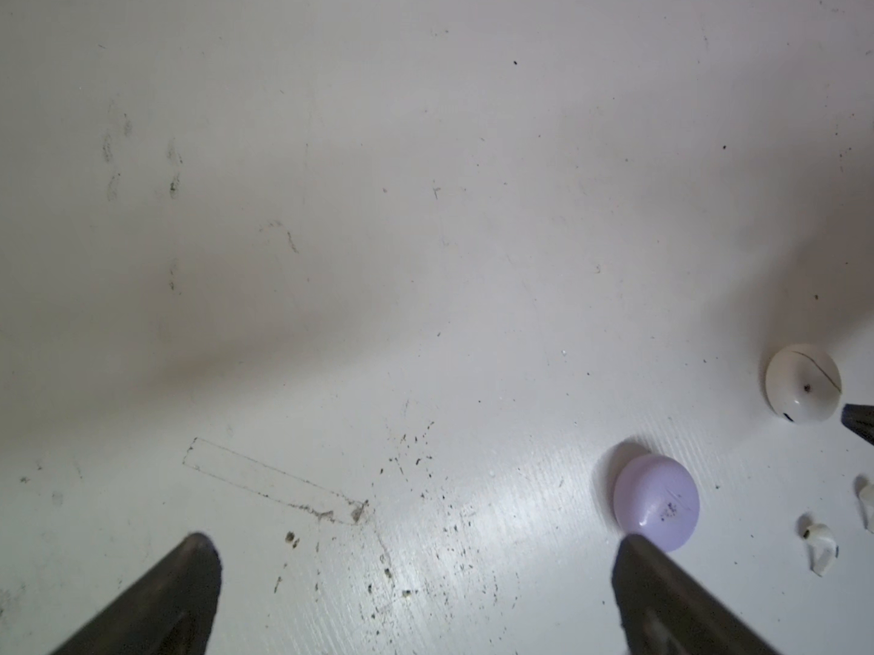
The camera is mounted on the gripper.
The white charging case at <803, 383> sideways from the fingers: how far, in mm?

Right: 254 mm.

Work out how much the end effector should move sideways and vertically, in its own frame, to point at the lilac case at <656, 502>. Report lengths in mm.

Right: 130 mm; down: 89 mm.

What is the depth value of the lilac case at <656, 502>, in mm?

219 mm.

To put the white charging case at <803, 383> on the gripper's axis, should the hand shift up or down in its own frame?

Down.

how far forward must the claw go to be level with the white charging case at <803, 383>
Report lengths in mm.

157 mm.

